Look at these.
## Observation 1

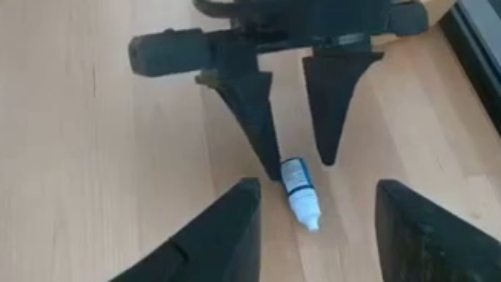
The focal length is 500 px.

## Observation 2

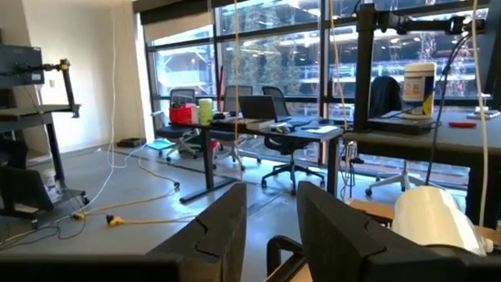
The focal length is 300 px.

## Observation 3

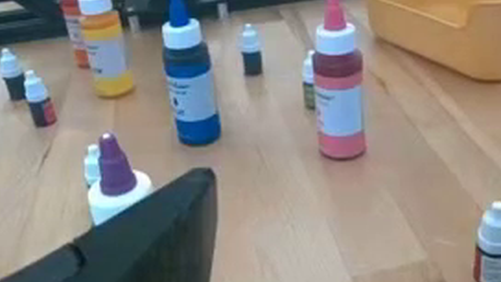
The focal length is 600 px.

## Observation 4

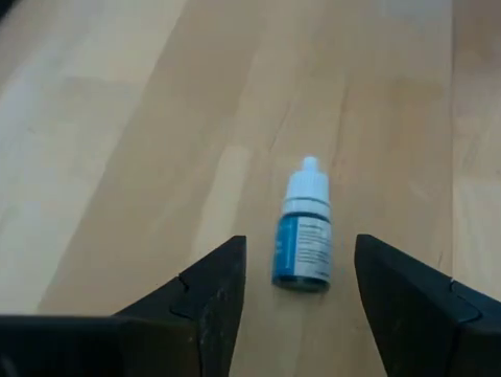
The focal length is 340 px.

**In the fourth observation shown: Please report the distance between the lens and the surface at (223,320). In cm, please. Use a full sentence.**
The surface at (223,320) appears at a camera distance of 7.4 centimeters.

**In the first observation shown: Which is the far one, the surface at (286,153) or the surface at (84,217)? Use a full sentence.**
Comparing the surface at (286,153) with the surface at (84,217), the object at greater depth is the surface at (286,153).

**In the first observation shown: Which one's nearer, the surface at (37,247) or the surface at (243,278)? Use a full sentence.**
Comparing the surface at (37,247) with the surface at (243,278), the nearer to the camera is the surface at (243,278).

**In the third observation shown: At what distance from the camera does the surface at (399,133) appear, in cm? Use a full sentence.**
The surface at (399,133) lies at roughly 43.9 centimeters from the camera.

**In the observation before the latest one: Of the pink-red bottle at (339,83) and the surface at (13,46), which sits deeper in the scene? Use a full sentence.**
In terms of distance to the camera, between the pink-red bottle at (339,83) and the surface at (13,46) the larger belongs to the surface at (13,46).

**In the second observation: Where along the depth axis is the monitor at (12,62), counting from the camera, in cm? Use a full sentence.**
From the lens, the monitor at (12,62) is about 233.0 centimeters away.

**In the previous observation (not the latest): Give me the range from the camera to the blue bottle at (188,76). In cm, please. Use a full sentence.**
The camera is separated from the blue bottle at (188,76) by 43.6 centimeters.

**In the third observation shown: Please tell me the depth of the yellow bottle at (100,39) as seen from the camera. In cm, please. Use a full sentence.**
The camera is separated from the yellow bottle at (100,39) by 52.7 centimeters.

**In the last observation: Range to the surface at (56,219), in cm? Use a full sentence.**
Seen from the camera, the surface at (56,219) lies at a depth of 13.2 centimeters.

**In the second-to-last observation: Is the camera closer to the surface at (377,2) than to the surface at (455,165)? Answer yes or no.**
no

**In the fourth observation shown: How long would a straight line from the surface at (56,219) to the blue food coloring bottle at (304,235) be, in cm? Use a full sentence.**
Taking depth into account, the surface at (56,219) and the blue food coloring bottle at (304,235) are 9.5 centimeters apart.

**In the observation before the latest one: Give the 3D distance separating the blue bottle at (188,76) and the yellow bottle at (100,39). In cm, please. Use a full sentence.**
The blue bottle at (188,76) and the yellow bottle at (100,39) are 13.1 centimeters apart.

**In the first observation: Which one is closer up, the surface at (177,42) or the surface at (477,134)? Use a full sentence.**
Between the surface at (177,42) and the surface at (477,134), the lens is nearest to the surface at (177,42).

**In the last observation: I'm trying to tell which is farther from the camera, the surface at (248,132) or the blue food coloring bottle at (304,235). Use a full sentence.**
Checking the surface at (248,132) against the blue food coloring bottle at (304,235), the farther from the camera turns out to be the surface at (248,132).

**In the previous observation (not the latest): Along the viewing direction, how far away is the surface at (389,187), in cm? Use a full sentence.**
The camera sees the surface at (389,187) at a depth of 38.5 centimeters.

